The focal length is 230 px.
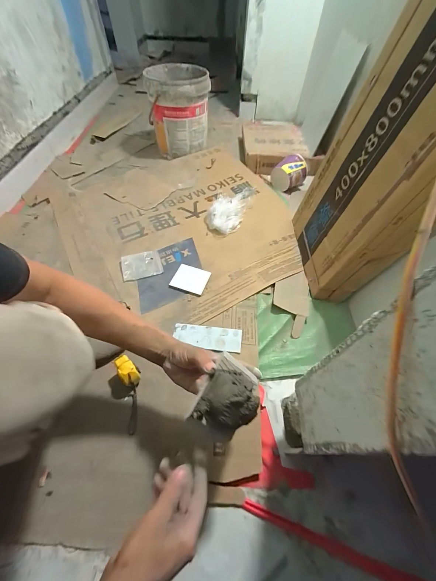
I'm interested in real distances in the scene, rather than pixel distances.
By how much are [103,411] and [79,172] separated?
1188 mm

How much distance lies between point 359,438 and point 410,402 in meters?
0.104

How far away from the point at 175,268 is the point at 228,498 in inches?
24.88

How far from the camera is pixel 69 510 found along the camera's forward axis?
18.09 inches

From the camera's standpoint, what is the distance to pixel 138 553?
0.267 m

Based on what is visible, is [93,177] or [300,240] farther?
[93,177]

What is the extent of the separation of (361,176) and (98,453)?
923 mm

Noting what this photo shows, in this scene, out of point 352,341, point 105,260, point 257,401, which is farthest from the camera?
point 105,260

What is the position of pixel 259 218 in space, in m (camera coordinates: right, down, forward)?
(0.175, -0.306, 0.968)

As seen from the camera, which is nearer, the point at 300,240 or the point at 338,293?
the point at 338,293

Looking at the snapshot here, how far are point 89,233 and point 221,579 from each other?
103.6cm

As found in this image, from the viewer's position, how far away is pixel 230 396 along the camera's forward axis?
0.346 metres

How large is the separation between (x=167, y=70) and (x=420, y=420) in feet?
5.129

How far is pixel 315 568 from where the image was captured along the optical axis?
1.373 feet

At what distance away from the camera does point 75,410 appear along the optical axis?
0.544m

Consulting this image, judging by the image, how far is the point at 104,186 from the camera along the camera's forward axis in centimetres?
109.5

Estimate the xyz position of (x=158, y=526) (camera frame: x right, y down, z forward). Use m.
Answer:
(-0.075, 0.299, 0.288)

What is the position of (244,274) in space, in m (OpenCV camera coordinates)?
(0.092, -0.057, 0.795)

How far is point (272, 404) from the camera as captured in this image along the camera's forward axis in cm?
57.7

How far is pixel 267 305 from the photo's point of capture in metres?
0.732

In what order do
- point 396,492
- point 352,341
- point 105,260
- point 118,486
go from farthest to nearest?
point 105,260 → point 118,486 → point 396,492 → point 352,341

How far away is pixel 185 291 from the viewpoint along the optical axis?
751 mm

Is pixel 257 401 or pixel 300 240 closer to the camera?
pixel 257 401
